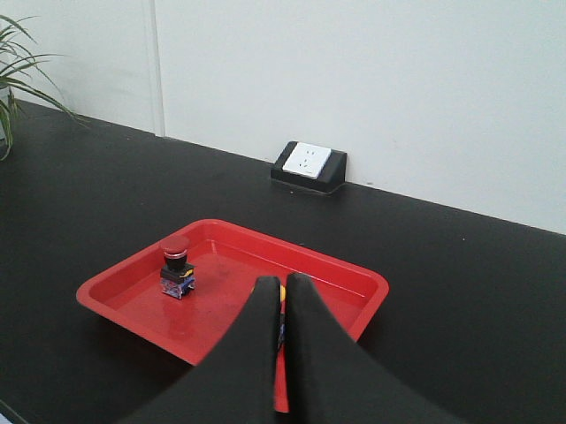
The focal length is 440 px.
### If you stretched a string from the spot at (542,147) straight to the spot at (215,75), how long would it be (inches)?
28.9 in

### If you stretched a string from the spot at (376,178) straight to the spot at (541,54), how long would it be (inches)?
14.8 in

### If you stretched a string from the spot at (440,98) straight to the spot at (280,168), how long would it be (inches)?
14.0 in

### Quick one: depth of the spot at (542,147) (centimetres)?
77.5 cm

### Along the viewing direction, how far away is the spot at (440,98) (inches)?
32.8 in

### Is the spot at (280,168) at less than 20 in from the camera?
no

